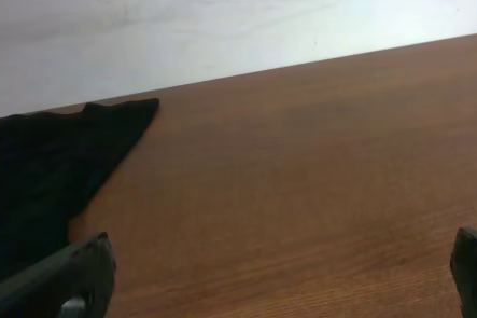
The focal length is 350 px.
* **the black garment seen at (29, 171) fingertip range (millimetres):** 445
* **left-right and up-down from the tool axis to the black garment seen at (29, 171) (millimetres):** left 308, then down 163
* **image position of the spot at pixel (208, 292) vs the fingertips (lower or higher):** lower
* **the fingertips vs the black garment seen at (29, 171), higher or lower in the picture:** lower
